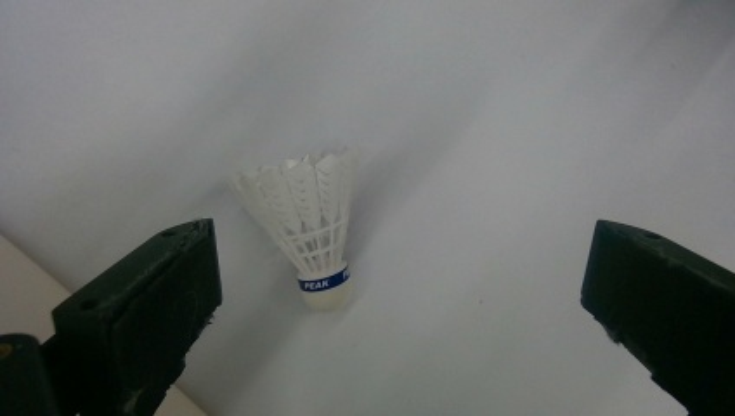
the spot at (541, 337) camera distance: 20.5cm
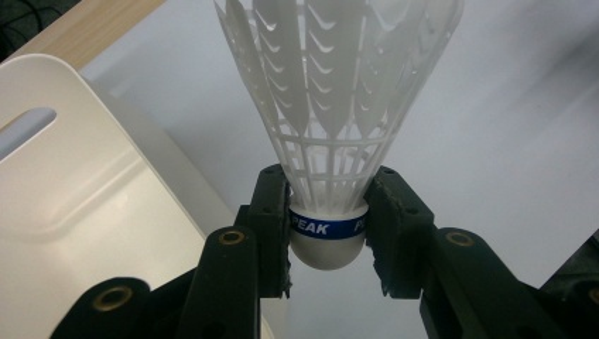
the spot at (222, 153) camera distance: 32.8cm
